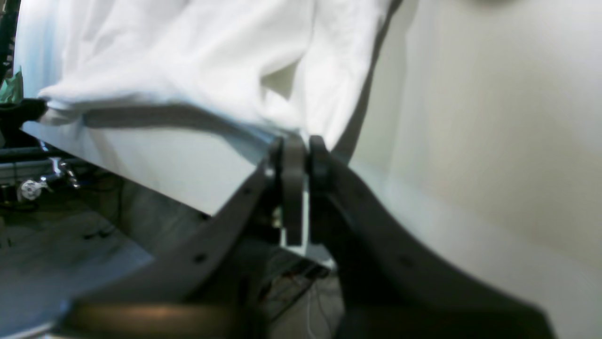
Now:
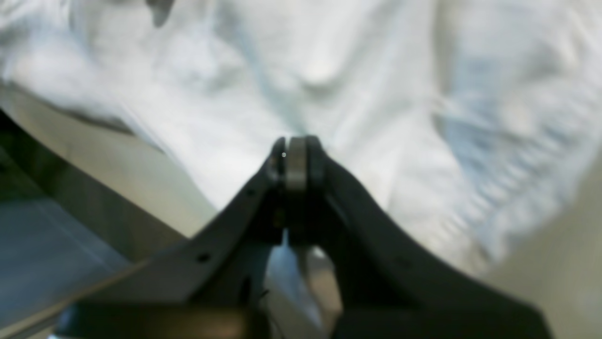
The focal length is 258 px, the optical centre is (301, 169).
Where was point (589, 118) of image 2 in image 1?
[382, 83]
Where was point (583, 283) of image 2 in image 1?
[415, 178]
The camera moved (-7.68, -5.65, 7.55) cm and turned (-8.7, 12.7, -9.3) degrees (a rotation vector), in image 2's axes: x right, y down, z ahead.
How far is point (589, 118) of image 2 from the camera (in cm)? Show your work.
In image 1: (382, 83)
Lens distortion: too large to triangulate
Depth by eye ~ 9.0 cm
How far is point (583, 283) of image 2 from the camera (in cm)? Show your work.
In image 1: (415, 178)
Lens distortion: too large to triangulate
Depth by eye ~ 9.9 cm
